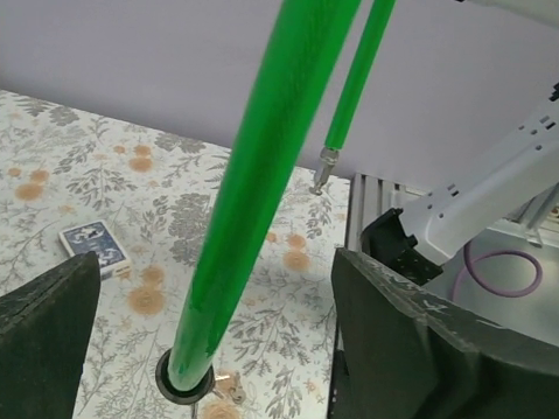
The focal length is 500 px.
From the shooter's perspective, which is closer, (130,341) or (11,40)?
(130,341)

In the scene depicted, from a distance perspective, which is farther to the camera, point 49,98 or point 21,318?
point 49,98

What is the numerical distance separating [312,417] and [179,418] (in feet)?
0.464

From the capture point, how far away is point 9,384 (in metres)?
0.083

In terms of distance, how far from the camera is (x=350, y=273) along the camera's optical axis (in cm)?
13.1

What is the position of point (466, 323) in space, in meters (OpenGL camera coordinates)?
(0.033, -0.020, -0.094)

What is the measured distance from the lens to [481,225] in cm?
53.3

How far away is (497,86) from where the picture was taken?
2.566 feet

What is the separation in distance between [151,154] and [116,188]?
109 mm

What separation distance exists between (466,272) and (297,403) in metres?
0.359

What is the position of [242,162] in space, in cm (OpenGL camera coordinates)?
(-0.6, 0.8, -8.3)

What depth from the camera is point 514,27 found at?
2.384ft

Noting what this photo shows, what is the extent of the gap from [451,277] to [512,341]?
2.331 ft

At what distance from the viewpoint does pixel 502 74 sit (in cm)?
76.9

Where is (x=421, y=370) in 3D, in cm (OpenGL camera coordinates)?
(2.4, -2.7, -8.8)

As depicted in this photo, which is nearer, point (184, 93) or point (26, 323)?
point (26, 323)

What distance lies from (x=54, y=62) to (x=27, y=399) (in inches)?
35.88

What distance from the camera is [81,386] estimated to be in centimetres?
50.7

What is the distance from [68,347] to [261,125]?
76mm

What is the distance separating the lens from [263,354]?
1.935 ft

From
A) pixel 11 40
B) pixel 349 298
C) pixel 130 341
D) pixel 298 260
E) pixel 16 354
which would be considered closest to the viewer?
pixel 16 354

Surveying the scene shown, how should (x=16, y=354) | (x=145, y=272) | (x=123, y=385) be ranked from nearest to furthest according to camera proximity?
(x=16, y=354), (x=123, y=385), (x=145, y=272)

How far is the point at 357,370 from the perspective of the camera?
12.5 cm
